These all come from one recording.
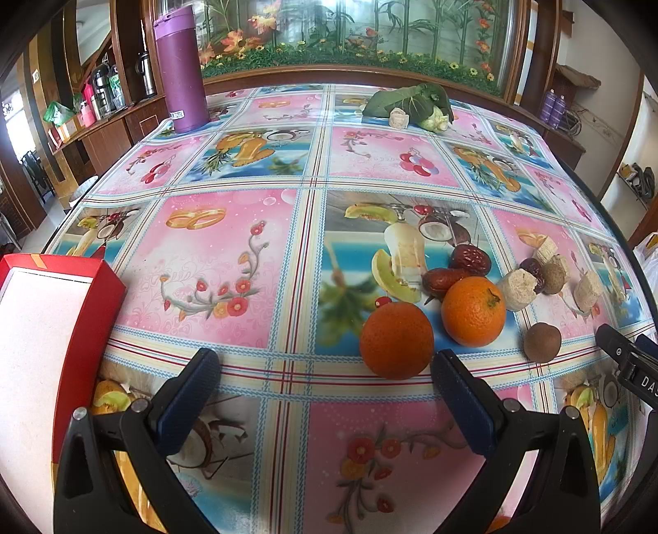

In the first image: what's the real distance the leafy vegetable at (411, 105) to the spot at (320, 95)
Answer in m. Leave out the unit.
0.165

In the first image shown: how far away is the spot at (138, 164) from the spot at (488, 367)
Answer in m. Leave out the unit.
0.414

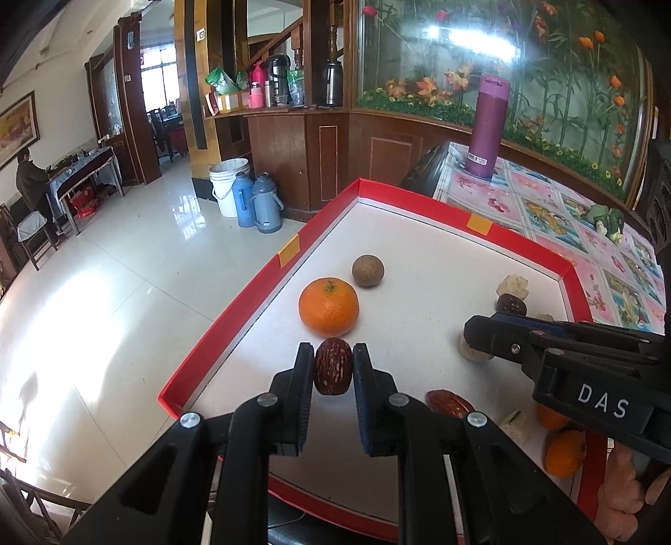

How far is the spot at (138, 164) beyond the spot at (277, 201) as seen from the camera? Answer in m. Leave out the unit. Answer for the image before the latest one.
0.067

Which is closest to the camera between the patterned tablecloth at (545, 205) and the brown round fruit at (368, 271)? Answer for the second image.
brown round fruit

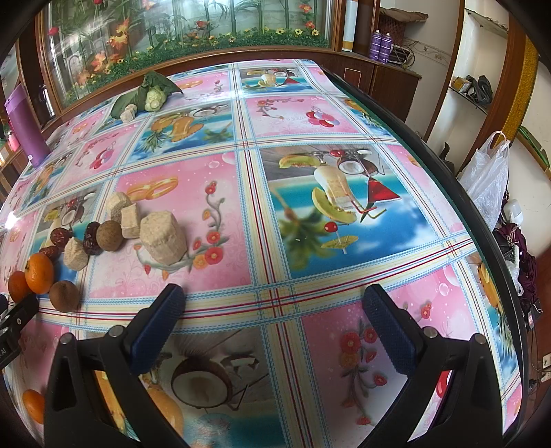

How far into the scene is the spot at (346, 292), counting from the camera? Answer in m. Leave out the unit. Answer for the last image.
0.111

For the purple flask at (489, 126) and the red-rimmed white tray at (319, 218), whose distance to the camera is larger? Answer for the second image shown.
purple flask

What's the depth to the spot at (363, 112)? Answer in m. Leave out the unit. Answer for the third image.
0.253

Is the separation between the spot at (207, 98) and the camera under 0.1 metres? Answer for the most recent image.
no

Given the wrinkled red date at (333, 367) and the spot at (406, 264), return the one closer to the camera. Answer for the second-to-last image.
wrinkled red date at (333, 367)

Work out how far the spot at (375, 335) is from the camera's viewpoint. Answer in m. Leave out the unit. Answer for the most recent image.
0.095

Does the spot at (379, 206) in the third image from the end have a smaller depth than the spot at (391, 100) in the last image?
yes

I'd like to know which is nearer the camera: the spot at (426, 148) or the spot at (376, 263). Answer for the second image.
spot at (376, 263)

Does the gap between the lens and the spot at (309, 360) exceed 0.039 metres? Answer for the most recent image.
yes

